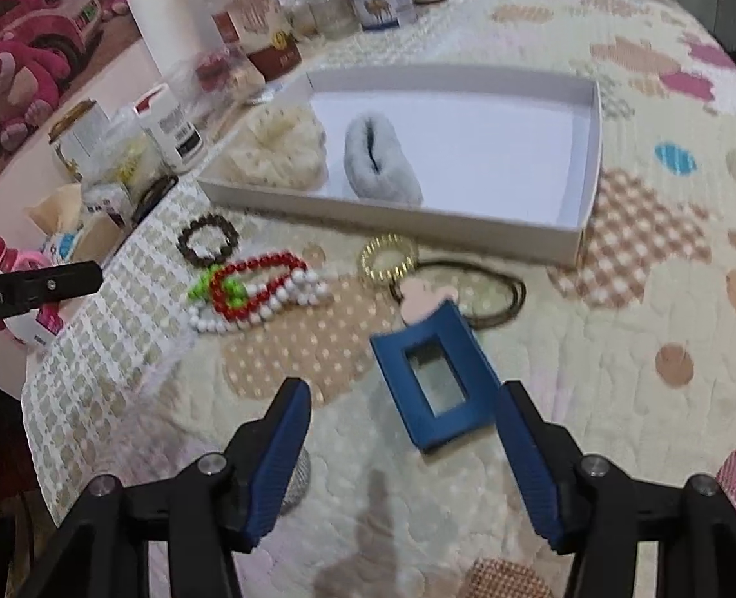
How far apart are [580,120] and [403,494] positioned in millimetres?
331

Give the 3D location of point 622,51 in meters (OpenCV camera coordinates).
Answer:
(0.321, -0.318, 0.353)

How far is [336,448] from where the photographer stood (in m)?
0.200

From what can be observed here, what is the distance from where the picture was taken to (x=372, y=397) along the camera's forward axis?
21.1 cm

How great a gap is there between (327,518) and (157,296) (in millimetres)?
239

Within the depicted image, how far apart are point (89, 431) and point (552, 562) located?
0.332m

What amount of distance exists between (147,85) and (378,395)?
1.932 ft

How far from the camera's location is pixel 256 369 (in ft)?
0.796

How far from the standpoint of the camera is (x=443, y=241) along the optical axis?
25.5 centimetres

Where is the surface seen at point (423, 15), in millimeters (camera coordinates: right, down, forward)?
(87, -490, 551)

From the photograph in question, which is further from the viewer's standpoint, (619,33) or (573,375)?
(619,33)

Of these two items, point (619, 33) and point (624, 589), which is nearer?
point (624, 589)

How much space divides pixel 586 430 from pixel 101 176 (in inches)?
21.37

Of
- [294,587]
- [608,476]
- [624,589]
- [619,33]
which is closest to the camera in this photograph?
[624,589]

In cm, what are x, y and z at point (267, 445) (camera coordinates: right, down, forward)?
(-2.5, 3.5, 8.9)

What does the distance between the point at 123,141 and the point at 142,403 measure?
34.0 cm

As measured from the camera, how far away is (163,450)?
22.7 centimetres

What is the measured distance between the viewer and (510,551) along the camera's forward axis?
0.146 m

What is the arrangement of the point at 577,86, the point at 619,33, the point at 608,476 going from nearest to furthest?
the point at 608,476 < the point at 577,86 < the point at 619,33

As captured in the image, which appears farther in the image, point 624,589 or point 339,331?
point 339,331

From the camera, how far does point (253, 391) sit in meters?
0.235

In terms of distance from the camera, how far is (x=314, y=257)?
0.925 feet

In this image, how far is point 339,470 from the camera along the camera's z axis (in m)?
0.193
